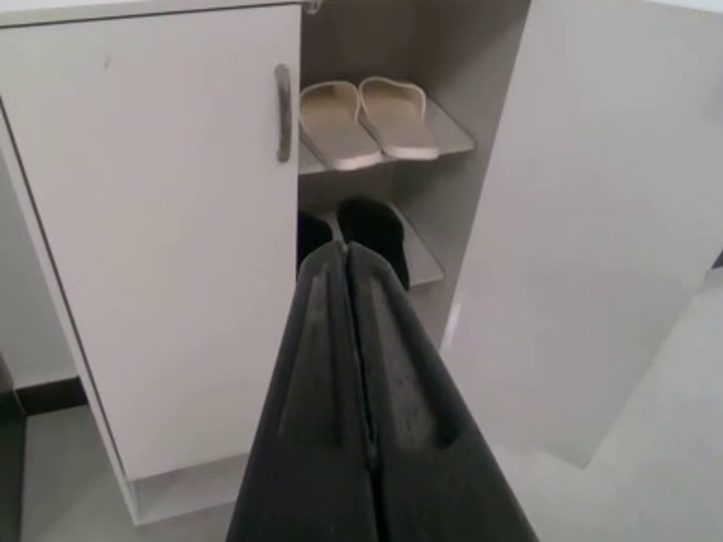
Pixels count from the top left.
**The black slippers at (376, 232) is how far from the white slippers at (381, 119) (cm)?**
21.0 centimeters

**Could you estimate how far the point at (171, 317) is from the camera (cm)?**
66.0 centimeters

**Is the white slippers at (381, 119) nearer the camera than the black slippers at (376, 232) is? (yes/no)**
yes

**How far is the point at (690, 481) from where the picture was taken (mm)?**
1114 millimeters

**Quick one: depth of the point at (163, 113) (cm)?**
51.2 centimeters

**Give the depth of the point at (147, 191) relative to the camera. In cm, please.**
55.1 centimeters

